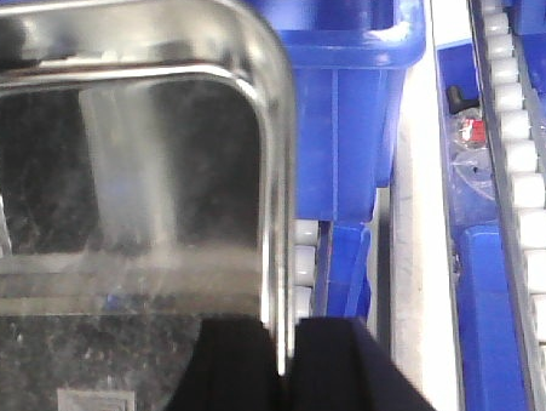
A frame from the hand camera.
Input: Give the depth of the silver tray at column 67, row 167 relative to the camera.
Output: 8.2 inches
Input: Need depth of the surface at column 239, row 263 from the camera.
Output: 7.8 inches
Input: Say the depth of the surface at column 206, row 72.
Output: 7.5 inches
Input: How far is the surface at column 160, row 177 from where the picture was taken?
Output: 7.7 inches
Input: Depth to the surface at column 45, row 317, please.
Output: 8.3 inches
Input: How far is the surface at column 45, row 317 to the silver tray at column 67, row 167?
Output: 2.1 inches
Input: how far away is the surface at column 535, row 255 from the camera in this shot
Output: 16.2 inches
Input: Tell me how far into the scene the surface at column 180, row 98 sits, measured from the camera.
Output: 7.6 inches
